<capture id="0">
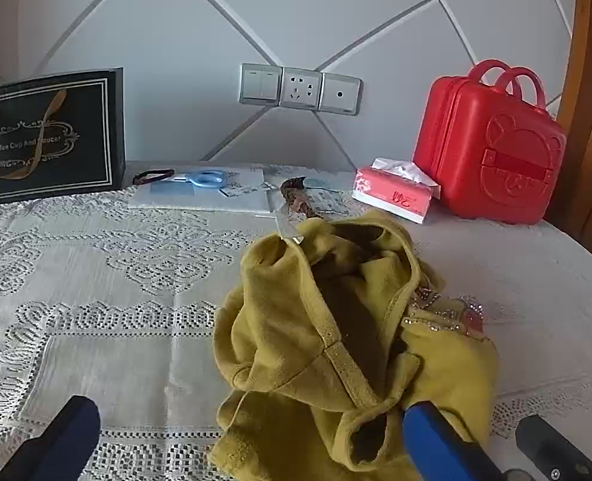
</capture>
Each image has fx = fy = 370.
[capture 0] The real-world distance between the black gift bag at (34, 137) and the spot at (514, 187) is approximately 75.5 centimetres.
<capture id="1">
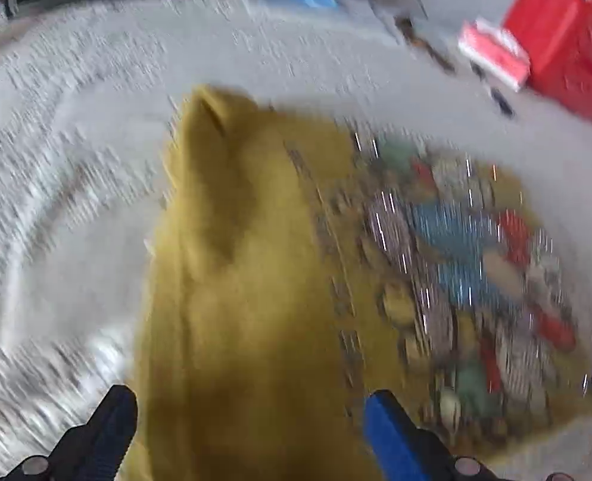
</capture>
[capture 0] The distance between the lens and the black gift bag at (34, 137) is 39.6 centimetres.
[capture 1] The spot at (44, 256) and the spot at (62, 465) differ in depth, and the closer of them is the spot at (62, 465).
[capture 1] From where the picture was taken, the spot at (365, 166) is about 20.9 centimetres away.
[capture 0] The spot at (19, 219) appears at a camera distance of 38.7 centimetres.
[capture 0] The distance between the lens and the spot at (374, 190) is 53.3 centimetres.
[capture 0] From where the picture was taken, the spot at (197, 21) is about 61.1 centimetres away.
